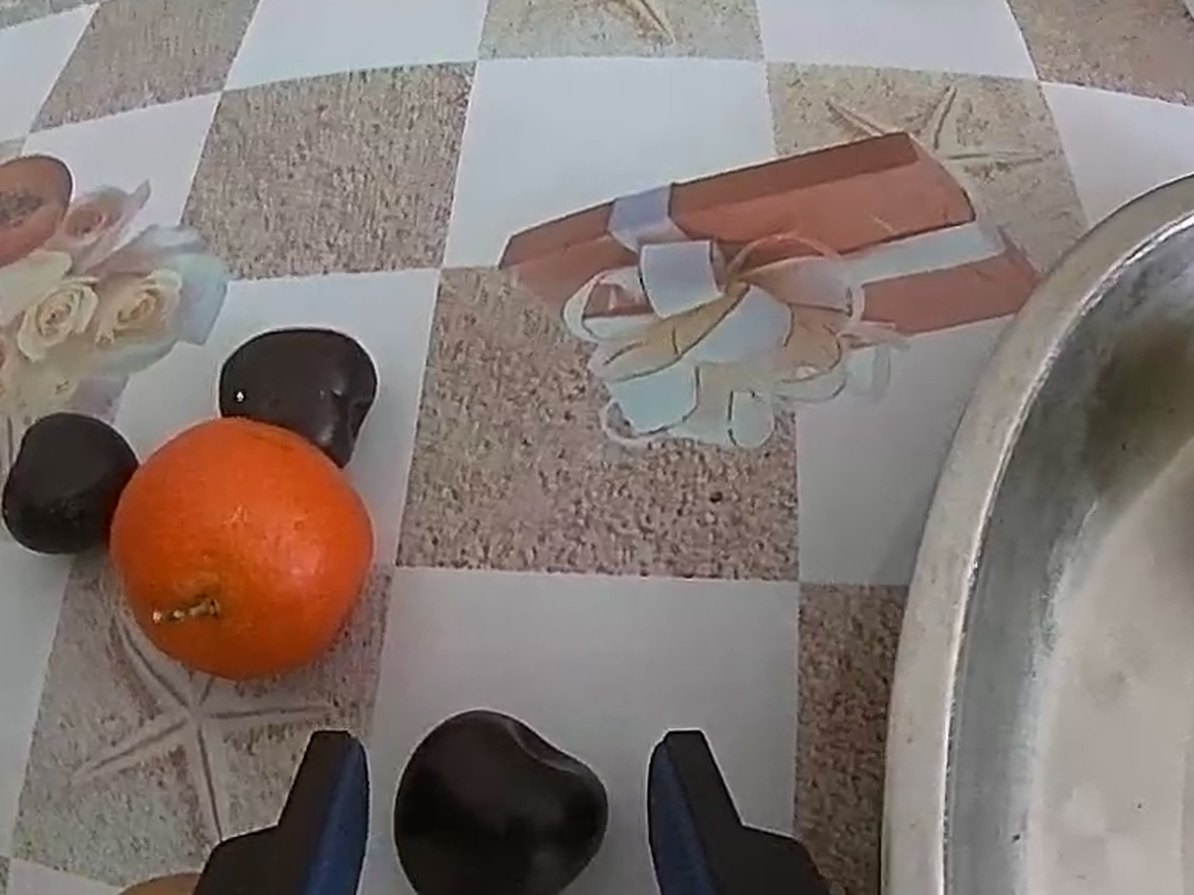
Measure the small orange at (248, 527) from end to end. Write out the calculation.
Real span ≈ 3.7 cm
Endpoints: (179, 660), (297, 435)
Span in the image = sqrt((297 - 179)^2 + (660 - 435)^2) = 254 px
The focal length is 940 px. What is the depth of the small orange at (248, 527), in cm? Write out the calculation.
Depth = focal length * real span / span in the image = 940 * 3.7 / 254 = 13.7 cm
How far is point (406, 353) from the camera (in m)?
0.17
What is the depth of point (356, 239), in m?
0.19
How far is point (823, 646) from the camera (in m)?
0.14
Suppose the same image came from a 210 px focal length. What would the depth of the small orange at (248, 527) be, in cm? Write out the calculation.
Depth = focal length * real span / span in the image = 210 * 3.7 / 254 = 3.1 cm
